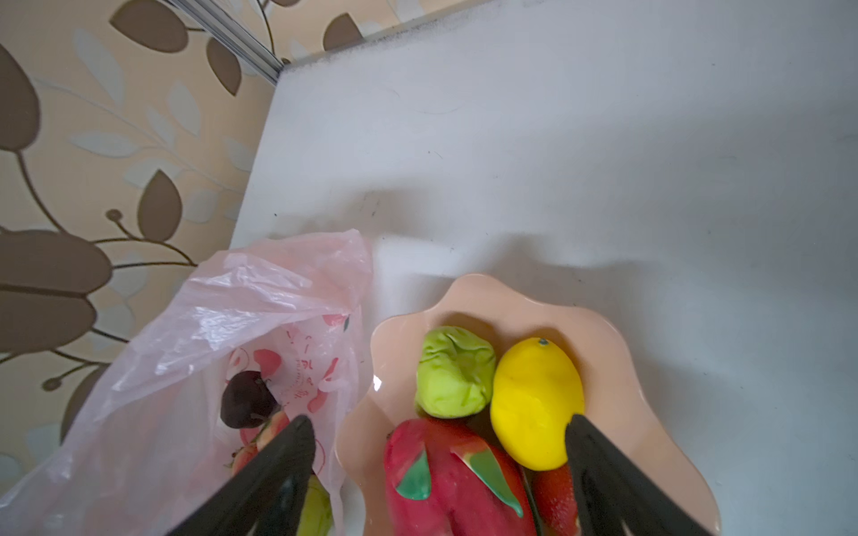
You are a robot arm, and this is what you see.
Prompt: Any idea how wide the yellow fruit is? No need to be exact. Tell me briefly.
Response: The width across the yellow fruit works out to 2 inches.

